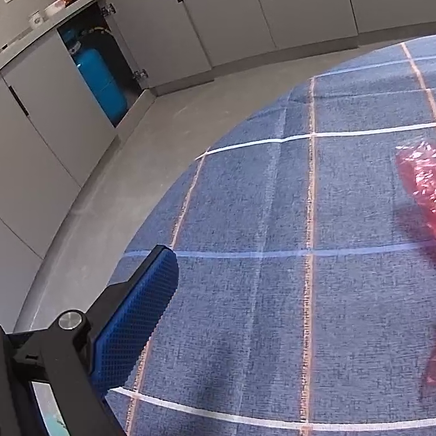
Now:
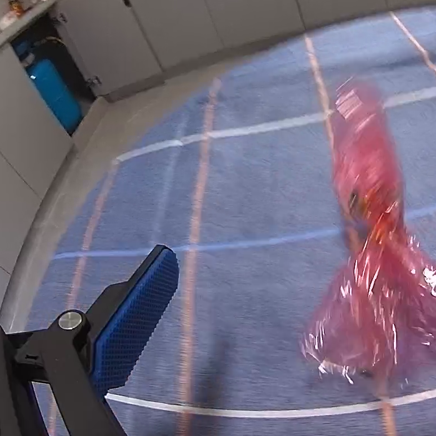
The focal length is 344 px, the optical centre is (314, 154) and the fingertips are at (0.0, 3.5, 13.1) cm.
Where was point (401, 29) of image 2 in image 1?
out of view
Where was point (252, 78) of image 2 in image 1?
[352, 79]
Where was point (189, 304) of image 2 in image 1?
[308, 311]
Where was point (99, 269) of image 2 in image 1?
[191, 271]
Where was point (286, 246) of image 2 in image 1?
[414, 253]
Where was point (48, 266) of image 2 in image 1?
[118, 263]
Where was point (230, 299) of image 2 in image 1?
[357, 307]
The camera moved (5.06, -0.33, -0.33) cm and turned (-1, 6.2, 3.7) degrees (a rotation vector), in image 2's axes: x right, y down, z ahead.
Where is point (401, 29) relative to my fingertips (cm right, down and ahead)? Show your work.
Same point in image 1: out of view, so can't triangulate
Estimated depth ≈ 30.1 cm
Right of the camera ≈ 8.2 cm
Down from the camera ≈ -11.8 cm
Offset = (right, down, depth) - fingertips = (8.2, -11.8, 30.1) - (0.0, 3.5, 13.1) = (8.2, -15.3, 17.0) cm
If I closed now, would that point be between the fingertips? no
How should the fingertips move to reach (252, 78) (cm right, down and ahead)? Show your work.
Same point in image 1: (352, 79)
Lens distortion: small
Corrected for the turn = (352, 79) rotated by (1, -6.2, -3.7) degrees = (310, 72)
Disparity in x = 310 - 252 = 58 px
Pixels from centre = 310 - 314 = -4 px
Depth = (focal length · move right - pixels from centre · move ahead) / disparity = (344 · 5.06 - (-4) · (-0.33)) / 58 = (1740.64 - 1.32) / 58 = 1739.32 / 58 = 30.0 cm
Right of the camera ≈ -5.6 cm
Down from the camera ≈ -6.8 cm
Offset = (right, down, depth) - fingertips = (-5.6, -6.8, 30.0) - (0.0, 3.5, 13.1) = (-5.6, -10.3, 16.9) cm
If I closed now, would that point be between the fingertips? no
